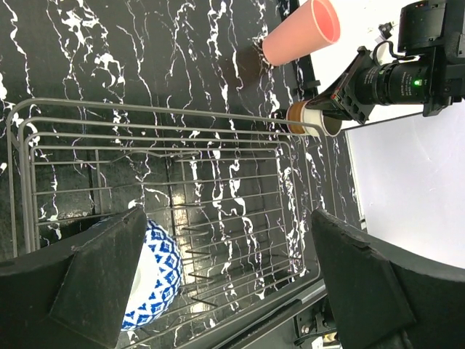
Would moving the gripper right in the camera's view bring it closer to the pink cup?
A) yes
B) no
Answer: A) yes
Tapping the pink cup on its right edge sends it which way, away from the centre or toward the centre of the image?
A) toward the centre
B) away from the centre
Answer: A) toward the centre
